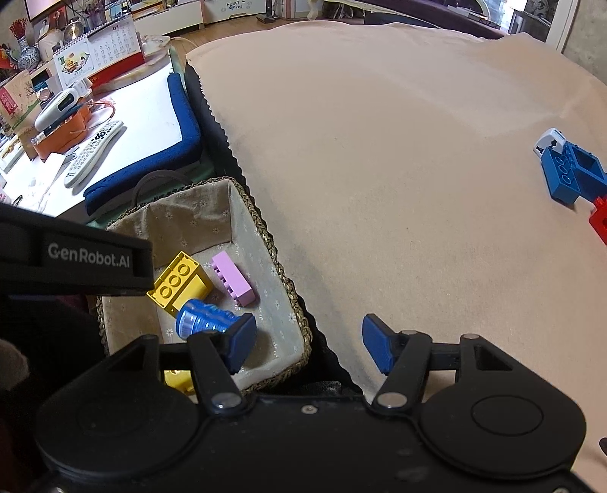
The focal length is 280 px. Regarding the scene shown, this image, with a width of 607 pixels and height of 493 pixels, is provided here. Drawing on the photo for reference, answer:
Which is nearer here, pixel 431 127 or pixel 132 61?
pixel 431 127

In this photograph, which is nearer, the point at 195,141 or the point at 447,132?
the point at 447,132

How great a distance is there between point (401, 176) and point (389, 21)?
123.0 centimetres

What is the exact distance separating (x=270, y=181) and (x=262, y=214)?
3.3 centimetres

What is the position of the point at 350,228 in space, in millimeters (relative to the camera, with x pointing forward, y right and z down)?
(211, 29, -17)

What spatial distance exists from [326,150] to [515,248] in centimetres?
18.7

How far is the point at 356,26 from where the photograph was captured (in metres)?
0.540

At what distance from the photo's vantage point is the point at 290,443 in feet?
0.145

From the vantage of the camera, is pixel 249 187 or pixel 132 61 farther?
pixel 132 61

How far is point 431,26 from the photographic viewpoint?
37.01 inches

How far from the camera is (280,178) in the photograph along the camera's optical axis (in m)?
0.252

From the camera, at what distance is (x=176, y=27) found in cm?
162.2

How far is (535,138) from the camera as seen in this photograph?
10.03 inches

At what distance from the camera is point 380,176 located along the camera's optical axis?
228 mm

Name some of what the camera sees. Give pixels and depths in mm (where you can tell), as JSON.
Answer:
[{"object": "yellow hollow brick", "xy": [178, 283], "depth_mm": 270}, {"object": "beige cloth", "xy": [398, 152], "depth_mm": 240}, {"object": "blue mint bottle", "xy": [203, 321], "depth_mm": 220}, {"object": "lined wicker basket", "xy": [266, 231], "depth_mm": 267}, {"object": "pink brick", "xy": [233, 279], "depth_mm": 303}, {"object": "blue brick", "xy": [569, 173]}]

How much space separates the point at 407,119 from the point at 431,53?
0.321 metres

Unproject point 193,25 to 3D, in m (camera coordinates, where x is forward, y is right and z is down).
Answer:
(1.727, -1.035, -1.975)

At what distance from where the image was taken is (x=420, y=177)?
222mm
